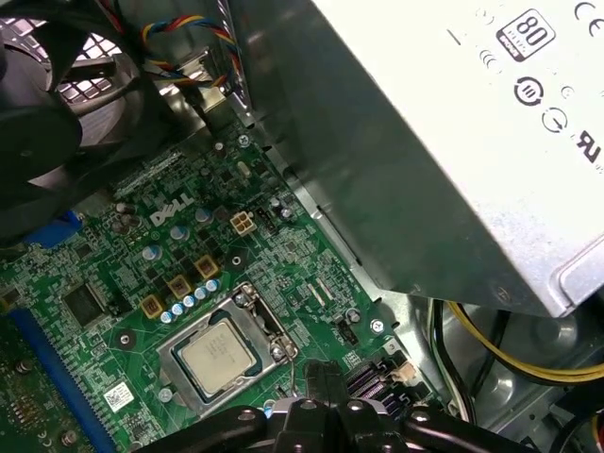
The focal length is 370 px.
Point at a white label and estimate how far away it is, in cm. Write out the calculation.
Location: (118, 396)
Edge pixels: (108, 403), (128, 390)
Apparent span = √((128 − 108)² + (403 − 390)²) = 24 px
Real span ≈ 1.3 cm
Depth = focal length × real span / apparent span = 370 × 1.3 / 24 = 20.0 cm
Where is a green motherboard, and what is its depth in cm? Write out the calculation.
Location: (206, 222)
Edge pixels: (81, 392), (314, 223)
Apparent span = √((314 − 81)² + (392 − 223)²) = 288 px
Real span ≈ 15.9 cm
Depth = focal length × real span / apparent span = 370 × 15.9 / 288 = 20.4 cm
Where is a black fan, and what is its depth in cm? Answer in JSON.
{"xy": [63, 150], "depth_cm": 13.0}
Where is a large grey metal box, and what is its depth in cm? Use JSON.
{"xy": [437, 123], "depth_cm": 7.9}
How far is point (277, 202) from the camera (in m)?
0.207
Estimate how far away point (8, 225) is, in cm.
15.0
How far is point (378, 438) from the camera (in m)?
0.086
